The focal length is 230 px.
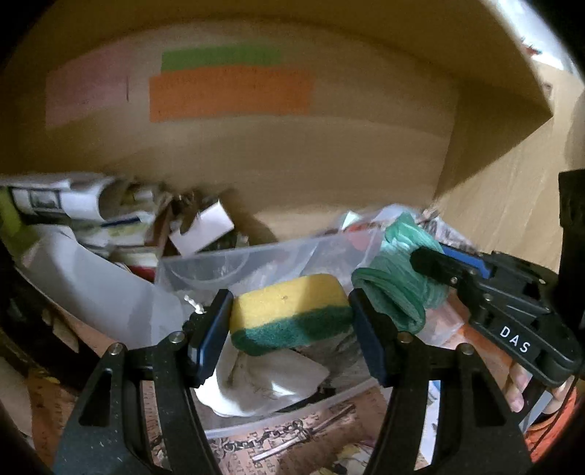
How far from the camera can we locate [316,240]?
244 mm

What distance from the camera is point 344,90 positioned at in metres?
0.26

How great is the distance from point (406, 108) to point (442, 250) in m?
0.27

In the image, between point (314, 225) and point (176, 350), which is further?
point (314, 225)

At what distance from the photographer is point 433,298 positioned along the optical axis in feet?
0.43

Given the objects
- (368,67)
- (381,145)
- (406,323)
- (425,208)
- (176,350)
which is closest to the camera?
(176,350)

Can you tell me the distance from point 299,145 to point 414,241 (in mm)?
208

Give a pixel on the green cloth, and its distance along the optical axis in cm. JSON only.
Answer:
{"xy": [399, 289], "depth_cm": 13.0}

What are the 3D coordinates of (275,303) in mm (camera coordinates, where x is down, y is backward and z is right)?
(33, -107, -8)

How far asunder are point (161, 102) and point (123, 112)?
53 millimetres

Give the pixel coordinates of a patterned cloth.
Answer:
(293, 439)

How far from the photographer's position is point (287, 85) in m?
0.23

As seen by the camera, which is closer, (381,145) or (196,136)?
(196,136)

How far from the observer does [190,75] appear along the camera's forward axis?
0.627ft

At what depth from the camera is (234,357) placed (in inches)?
4.79

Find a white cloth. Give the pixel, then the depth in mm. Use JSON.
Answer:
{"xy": [267, 380], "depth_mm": 134}

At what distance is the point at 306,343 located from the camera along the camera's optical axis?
10.7cm

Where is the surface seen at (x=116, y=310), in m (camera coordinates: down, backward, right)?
(0.070, -0.156, -0.168)

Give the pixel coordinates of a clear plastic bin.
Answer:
[205, 265]

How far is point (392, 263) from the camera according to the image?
0.464ft

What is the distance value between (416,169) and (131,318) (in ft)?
1.63
